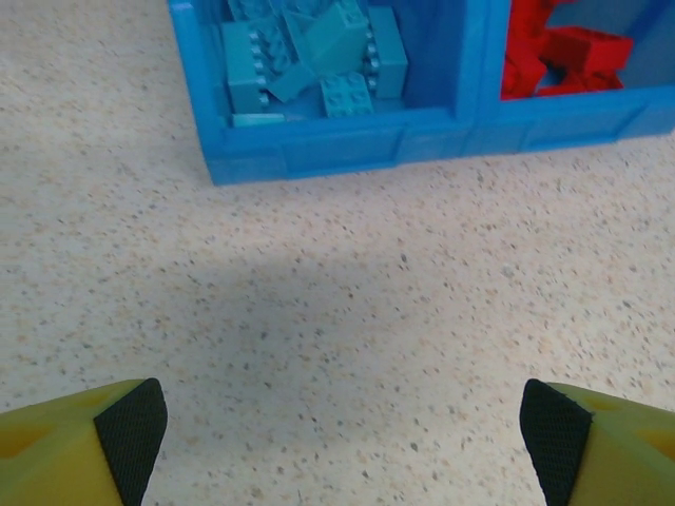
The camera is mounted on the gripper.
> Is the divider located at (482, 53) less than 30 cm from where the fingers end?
yes
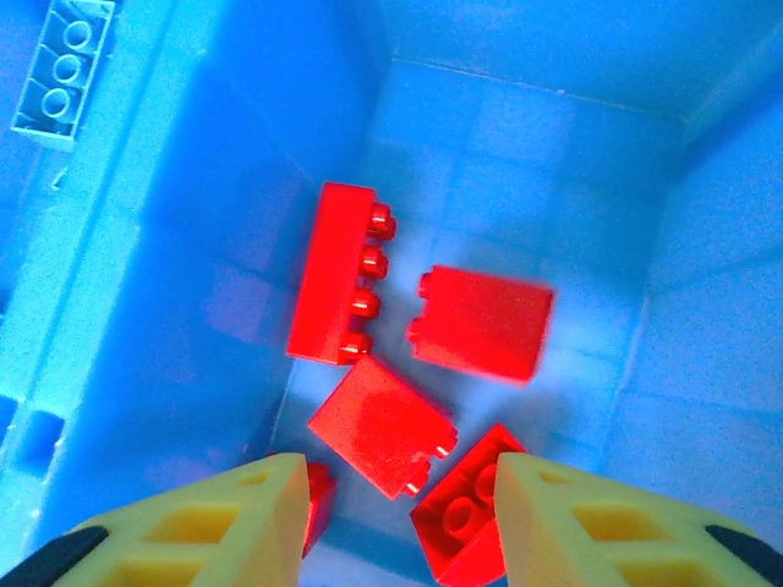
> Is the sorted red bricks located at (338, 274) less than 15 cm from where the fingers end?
yes
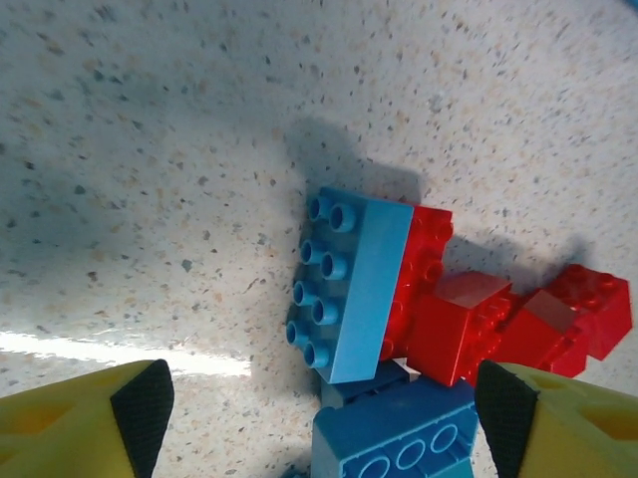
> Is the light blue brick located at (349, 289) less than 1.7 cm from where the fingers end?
no
